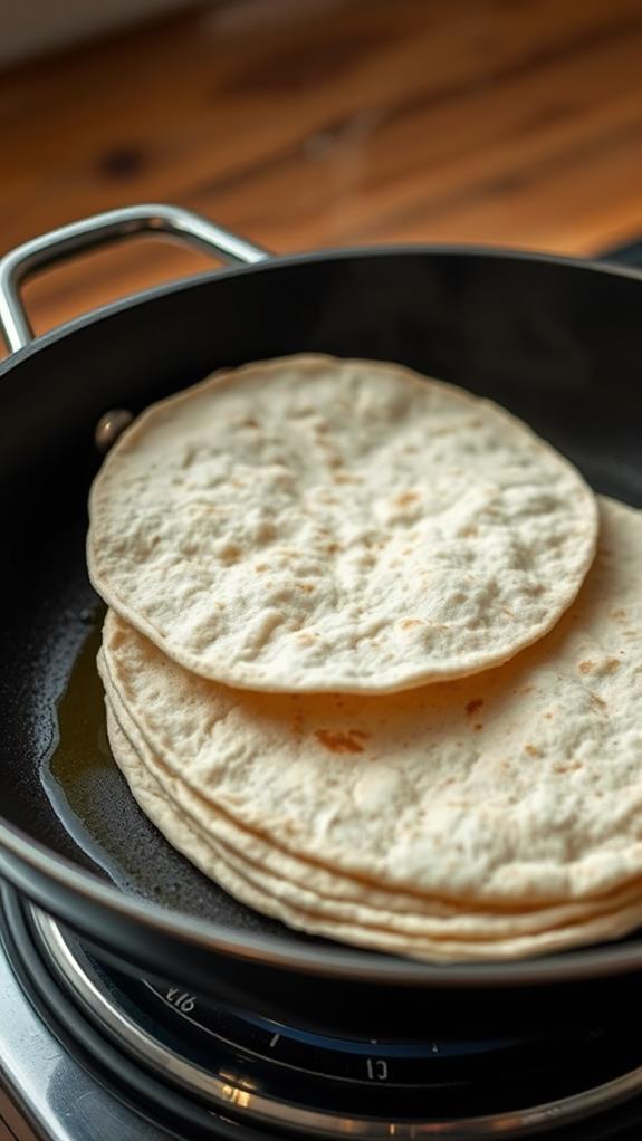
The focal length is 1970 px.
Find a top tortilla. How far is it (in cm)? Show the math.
Location: (337, 527)
Endpoints: (92, 520), (594, 537)
Span in pixels = sqrt((594 - 92)^2 + (537 - 520)^2) = 502 px
True span: about 16.8 cm
Distance = focal length * true span / span in pixels = 1970 * 16.8 / 502 = 65.9 cm
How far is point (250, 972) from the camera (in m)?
0.502
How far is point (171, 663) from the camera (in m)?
0.617
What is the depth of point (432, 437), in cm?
71.2
